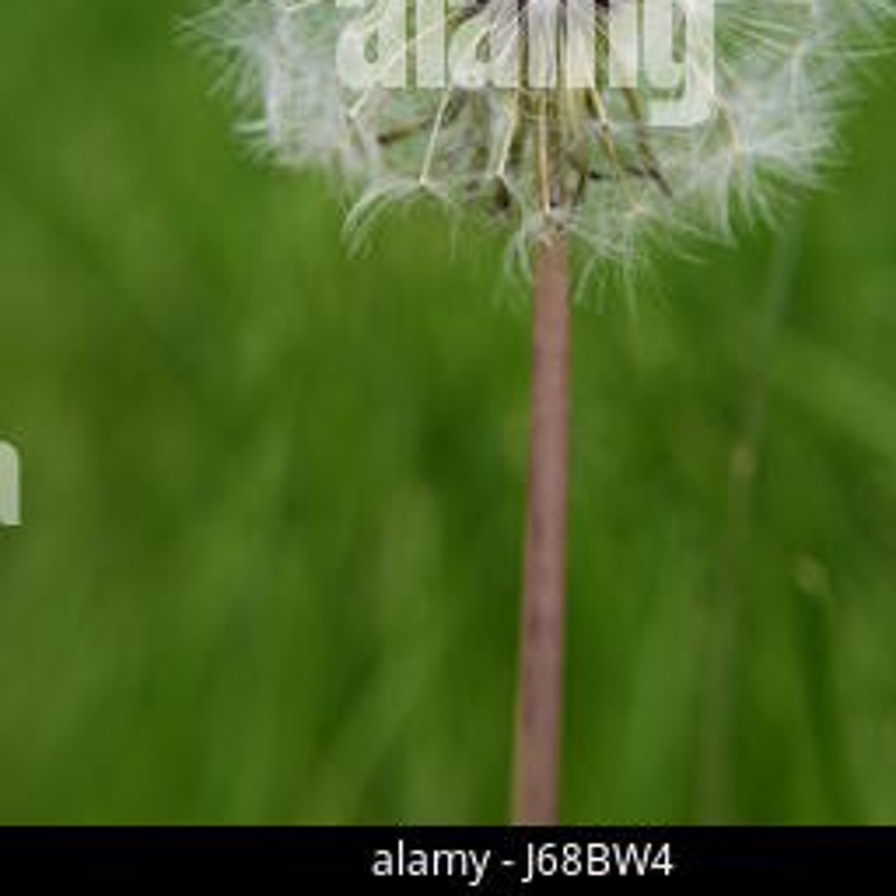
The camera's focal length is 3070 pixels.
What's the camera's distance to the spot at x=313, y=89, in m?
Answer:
Around 0.255 metres.
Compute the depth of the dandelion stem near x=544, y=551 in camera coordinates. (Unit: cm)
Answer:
Around 21.3 centimetres.
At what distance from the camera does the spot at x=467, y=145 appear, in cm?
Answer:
Depth: 24.0 centimetres.
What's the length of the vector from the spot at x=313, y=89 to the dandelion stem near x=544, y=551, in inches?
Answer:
I get 2.2 inches.
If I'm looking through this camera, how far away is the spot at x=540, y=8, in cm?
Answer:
22.7 centimetres.
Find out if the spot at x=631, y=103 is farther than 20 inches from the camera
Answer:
No
